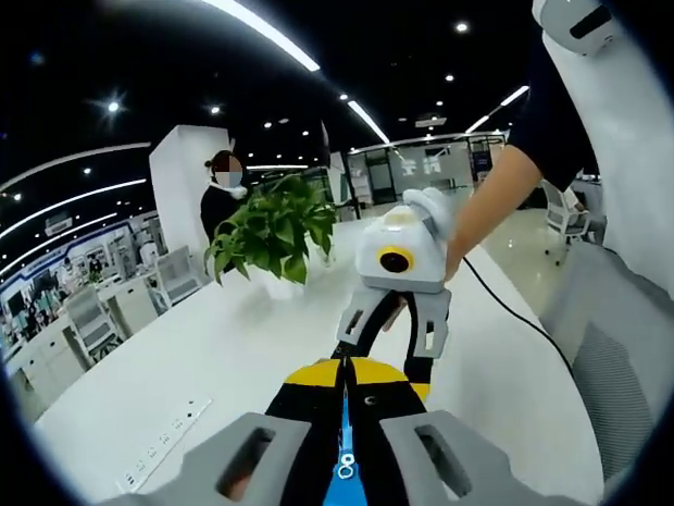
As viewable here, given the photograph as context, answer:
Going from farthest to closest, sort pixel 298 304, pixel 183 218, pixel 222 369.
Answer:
1. pixel 183 218
2. pixel 298 304
3. pixel 222 369

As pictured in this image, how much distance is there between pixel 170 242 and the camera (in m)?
2.95

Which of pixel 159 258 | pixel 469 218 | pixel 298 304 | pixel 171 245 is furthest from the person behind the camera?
pixel 171 245

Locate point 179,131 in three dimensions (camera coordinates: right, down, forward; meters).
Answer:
(-2.249, -1.731, 2.356)

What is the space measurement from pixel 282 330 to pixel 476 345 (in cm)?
41.0

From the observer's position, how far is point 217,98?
2457mm

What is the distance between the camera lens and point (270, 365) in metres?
0.39

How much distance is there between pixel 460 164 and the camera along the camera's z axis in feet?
16.50

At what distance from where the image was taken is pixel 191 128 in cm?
253.6

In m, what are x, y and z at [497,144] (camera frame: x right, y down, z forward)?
(4.322, -2.979, 4.591)

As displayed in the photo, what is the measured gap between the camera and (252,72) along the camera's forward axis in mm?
2196

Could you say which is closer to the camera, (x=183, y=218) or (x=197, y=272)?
(x=197, y=272)

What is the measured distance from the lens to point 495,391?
0.21 m

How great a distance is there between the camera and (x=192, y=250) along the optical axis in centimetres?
279.3

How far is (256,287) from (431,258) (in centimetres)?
76.1

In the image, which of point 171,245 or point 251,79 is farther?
point 171,245

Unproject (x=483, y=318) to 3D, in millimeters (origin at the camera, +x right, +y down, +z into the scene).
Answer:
(278, 124, 361)

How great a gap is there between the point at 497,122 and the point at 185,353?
7163 millimetres

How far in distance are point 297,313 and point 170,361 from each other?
14.71 inches

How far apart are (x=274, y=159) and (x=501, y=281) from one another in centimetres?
561.8

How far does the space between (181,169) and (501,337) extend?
3513 mm

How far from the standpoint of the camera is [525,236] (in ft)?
9.17

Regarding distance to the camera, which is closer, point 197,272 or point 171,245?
point 197,272
